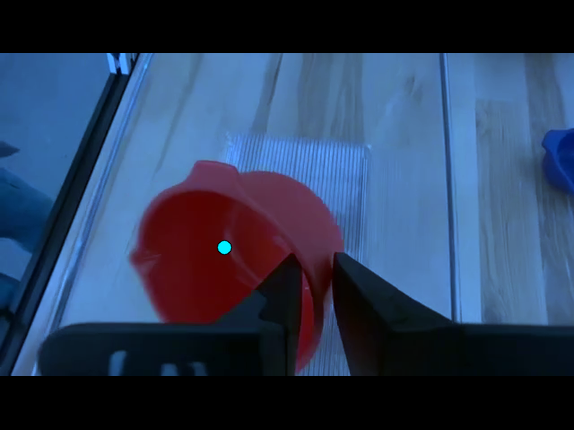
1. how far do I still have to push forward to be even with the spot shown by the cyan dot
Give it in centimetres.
4.1
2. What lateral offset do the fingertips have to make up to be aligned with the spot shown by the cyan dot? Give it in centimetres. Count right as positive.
-4.6
